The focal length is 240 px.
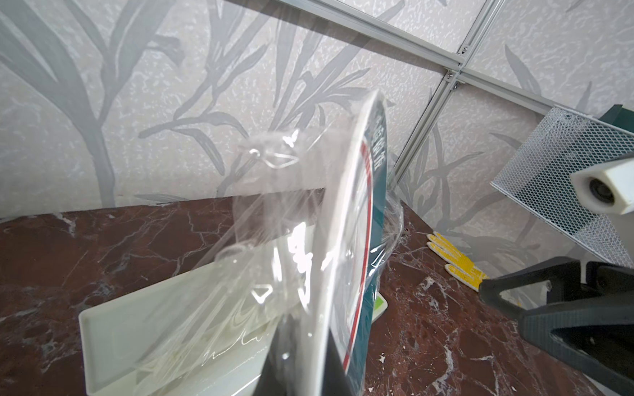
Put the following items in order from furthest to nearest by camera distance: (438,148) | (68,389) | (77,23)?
(438,148) → (77,23) → (68,389)

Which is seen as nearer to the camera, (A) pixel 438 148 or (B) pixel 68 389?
(B) pixel 68 389

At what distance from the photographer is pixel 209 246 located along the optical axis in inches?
17.05

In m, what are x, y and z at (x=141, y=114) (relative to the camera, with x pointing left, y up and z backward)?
(0.291, 0.129, -0.382)

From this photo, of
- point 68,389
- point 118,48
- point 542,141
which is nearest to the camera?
point 68,389

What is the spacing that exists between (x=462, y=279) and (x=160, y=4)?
0.764m

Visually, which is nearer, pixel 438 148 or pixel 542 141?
pixel 542 141

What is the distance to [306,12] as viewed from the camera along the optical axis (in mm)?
421

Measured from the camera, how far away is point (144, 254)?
381mm

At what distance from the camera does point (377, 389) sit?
360mm

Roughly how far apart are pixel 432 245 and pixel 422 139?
32.9 cm

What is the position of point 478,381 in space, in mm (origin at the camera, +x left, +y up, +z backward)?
(-267, -285, -426)

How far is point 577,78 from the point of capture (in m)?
0.532

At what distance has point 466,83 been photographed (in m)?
0.688

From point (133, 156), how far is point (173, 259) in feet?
0.618

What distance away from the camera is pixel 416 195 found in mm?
850

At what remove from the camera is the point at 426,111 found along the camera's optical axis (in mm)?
768

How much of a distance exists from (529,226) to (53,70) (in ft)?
3.131

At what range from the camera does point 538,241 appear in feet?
2.006

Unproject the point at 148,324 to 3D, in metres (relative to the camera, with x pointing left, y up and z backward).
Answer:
(0.177, -0.124, -0.248)

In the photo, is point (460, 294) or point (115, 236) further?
point (460, 294)

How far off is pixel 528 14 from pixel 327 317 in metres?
0.822

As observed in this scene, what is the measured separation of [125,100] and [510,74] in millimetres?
832
